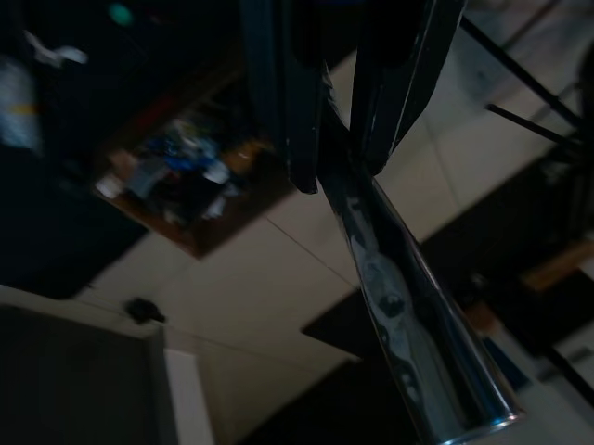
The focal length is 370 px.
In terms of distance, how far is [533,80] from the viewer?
0.796 m

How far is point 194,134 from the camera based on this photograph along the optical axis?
57.4 centimetres

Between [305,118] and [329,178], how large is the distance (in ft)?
0.077

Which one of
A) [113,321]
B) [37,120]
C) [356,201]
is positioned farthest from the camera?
[113,321]

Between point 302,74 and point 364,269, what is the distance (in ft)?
0.131

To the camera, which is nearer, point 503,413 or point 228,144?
point 503,413

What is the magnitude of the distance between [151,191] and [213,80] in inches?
7.89

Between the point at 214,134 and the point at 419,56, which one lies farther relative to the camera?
the point at 214,134

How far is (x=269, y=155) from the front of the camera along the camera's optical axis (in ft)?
2.028

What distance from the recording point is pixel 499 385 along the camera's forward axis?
64 mm

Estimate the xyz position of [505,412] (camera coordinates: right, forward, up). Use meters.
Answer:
(0.036, 0.061, -0.031)

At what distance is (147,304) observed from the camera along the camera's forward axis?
1005 mm

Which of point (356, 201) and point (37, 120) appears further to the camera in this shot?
point (37, 120)

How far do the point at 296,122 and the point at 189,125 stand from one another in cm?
53.9

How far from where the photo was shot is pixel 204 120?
1.890 feet

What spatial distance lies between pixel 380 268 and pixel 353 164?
0.028 m

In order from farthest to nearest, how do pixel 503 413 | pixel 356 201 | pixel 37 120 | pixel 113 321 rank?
pixel 113 321, pixel 37 120, pixel 356 201, pixel 503 413

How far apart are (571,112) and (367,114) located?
96.2 cm

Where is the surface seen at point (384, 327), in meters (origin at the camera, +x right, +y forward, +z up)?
(0.018, 0.071, -0.019)

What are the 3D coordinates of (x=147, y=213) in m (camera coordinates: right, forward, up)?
(-0.235, 0.589, 0.026)

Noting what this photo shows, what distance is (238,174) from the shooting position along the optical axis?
619 mm

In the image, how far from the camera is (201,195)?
2.058 feet

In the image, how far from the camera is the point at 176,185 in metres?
0.600
